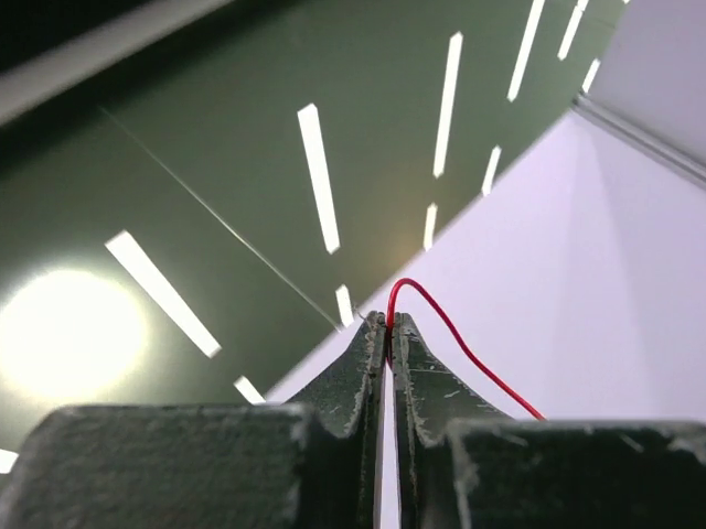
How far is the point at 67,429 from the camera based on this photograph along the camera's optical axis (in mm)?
35

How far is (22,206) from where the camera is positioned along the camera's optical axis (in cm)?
98.5

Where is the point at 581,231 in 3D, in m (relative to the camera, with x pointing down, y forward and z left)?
(-0.056, 0.794, -0.396)

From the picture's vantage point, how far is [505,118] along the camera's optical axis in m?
1.069

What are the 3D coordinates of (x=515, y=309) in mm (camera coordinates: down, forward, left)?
(71, 739, -258)

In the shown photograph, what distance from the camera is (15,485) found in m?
0.033

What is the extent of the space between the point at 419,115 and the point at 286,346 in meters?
0.610

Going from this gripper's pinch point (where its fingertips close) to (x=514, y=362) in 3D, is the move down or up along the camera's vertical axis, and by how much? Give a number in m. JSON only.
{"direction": "down", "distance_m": 0.128}

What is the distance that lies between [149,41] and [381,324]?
4.030 feet

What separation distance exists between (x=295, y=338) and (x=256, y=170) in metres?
0.391

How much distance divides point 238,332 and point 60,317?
1.033 feet

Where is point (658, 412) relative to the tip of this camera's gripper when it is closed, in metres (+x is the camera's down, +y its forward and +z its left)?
(0.195, 0.501, -0.428)

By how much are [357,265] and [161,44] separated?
73.4 cm

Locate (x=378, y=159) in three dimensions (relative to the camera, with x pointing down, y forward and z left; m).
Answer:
(-0.227, 1.027, -0.057)

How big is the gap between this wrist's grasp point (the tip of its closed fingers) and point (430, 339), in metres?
0.591

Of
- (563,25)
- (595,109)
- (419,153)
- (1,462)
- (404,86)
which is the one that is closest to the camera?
(1,462)

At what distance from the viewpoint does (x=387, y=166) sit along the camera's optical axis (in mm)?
1015

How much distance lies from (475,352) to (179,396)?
48.3cm

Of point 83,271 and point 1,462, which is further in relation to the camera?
point 83,271

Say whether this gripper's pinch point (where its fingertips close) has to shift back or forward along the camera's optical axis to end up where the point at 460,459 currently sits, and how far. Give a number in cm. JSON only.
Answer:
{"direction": "back", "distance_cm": 11.7}

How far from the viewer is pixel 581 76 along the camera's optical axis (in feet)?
3.806

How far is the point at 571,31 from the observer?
4.003 feet

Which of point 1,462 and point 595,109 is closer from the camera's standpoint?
point 1,462

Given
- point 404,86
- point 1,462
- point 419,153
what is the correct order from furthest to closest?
1. point 404,86
2. point 419,153
3. point 1,462

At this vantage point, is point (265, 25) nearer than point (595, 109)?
No

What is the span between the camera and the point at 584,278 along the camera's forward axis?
2.477ft

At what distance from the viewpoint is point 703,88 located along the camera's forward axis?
0.725 m
